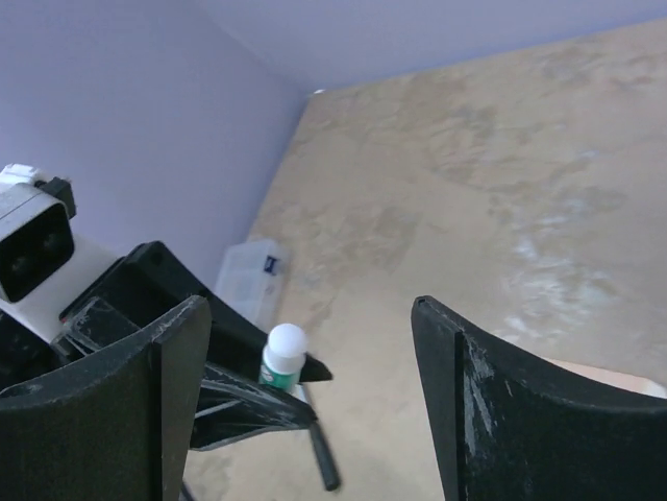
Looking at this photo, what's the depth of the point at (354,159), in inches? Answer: About 27.3in from the camera.
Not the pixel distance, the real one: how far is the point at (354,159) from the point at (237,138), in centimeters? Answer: Straight line: 27.5cm.
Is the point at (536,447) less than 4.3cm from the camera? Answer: nope
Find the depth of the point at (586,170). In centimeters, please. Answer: The depth is 42.2cm.
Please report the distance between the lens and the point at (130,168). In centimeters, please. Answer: Roughly 74.6cm.
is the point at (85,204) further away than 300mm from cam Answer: yep
